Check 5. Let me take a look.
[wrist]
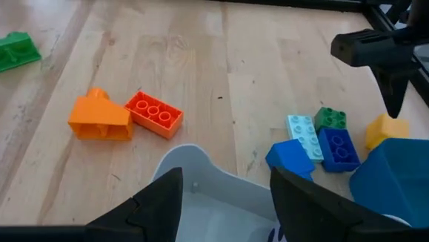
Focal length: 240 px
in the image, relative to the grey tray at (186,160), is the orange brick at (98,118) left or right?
left
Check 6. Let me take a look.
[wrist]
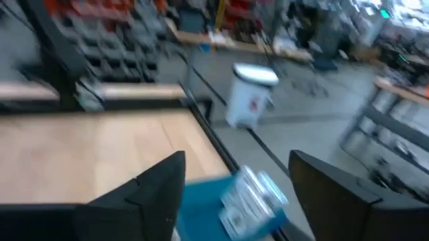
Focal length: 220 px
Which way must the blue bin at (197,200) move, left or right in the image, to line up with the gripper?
right
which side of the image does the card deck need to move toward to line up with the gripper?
left
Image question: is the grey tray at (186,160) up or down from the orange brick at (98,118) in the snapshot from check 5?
down
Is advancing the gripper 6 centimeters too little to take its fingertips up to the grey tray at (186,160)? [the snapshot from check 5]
Yes
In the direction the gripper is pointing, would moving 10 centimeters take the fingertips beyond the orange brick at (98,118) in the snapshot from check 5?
No
